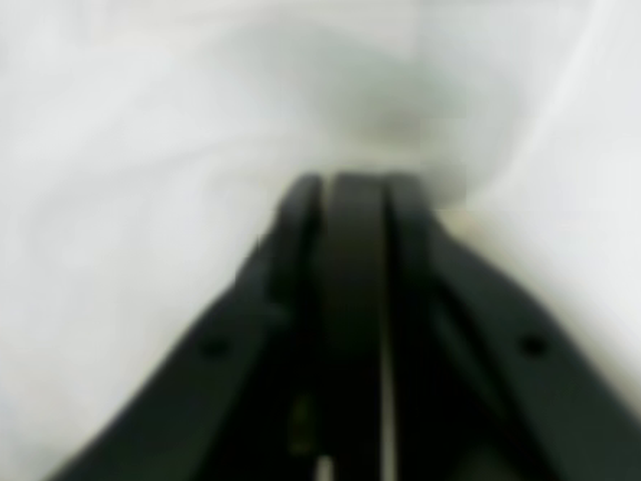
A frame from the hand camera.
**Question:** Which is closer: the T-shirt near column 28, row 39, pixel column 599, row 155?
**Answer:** pixel column 599, row 155

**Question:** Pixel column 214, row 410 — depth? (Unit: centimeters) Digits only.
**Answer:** 7.6

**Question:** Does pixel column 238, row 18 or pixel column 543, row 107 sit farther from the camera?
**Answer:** pixel column 238, row 18

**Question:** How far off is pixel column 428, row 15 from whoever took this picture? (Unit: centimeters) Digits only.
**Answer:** 14.6

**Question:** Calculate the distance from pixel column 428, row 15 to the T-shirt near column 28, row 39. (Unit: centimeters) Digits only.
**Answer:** 10.0

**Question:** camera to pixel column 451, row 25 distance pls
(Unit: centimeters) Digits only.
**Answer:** 14.4

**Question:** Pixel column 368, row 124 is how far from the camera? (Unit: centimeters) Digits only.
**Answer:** 14.5

